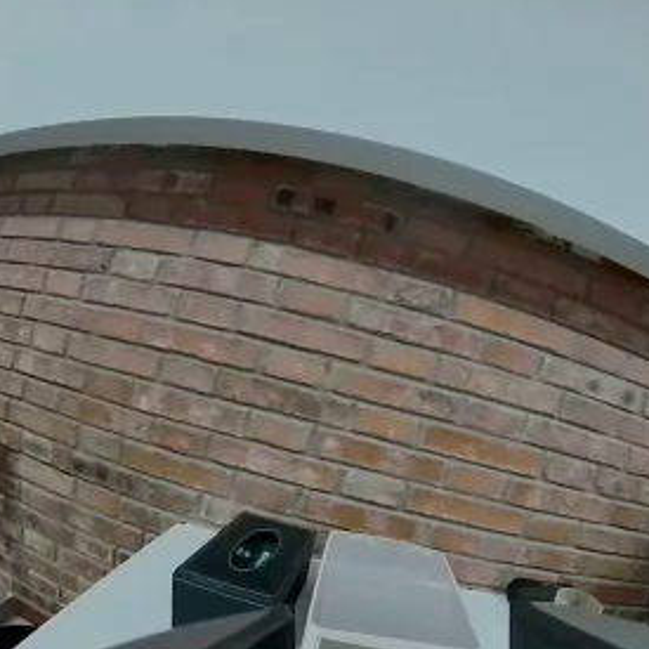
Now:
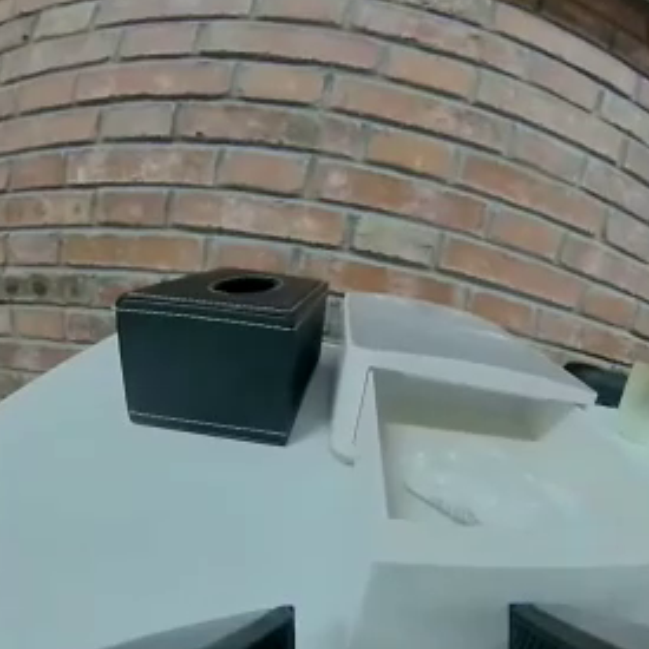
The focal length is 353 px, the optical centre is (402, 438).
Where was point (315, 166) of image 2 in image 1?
[315, 432]
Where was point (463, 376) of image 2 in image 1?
[377, 645]
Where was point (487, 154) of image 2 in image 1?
[444, 424]
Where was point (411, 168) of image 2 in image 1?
[386, 437]
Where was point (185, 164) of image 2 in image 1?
[222, 416]
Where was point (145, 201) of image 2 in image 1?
[190, 437]
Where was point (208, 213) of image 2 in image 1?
[236, 456]
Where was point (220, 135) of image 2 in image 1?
[248, 400]
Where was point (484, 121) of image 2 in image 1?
[442, 398]
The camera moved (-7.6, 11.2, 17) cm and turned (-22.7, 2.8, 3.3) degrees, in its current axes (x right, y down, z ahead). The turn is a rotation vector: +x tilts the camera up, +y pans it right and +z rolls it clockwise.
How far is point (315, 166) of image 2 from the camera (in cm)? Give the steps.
Same point in image 1: (315, 432)
Lens distortion: too large to triangulate
Depth ≈ 37.4 cm
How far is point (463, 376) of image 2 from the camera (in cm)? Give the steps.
Same point in image 1: (377, 645)
Lens distortion: too large to triangulate
Depth ≈ 22.8 cm
